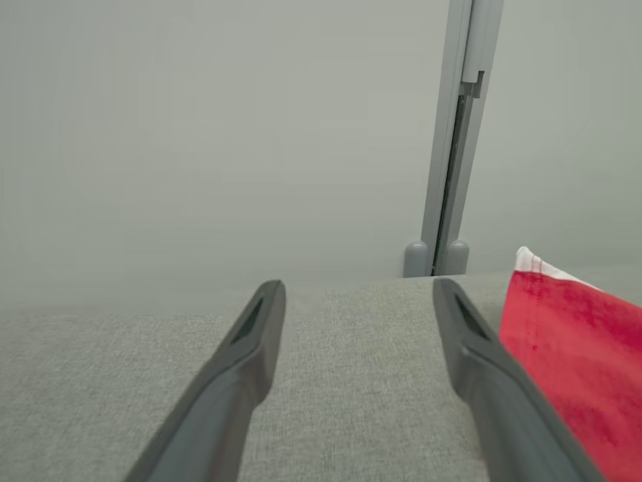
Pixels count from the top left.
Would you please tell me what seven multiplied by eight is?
Seven multiplied by eight is fifty-six.

I'd like the distance from the camera to the vertical metal post @ x=460, y=126. In millimeters, please.
560

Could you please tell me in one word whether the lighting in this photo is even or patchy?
Even

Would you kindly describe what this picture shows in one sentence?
Two dark gripper fingers reach over a grey fabric-like surface, with a red cloth with a white edge on the right and pale panels with a metal frame post behind.

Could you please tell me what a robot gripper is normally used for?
A robot gripper is normally used for grasping, holding and moving objects.

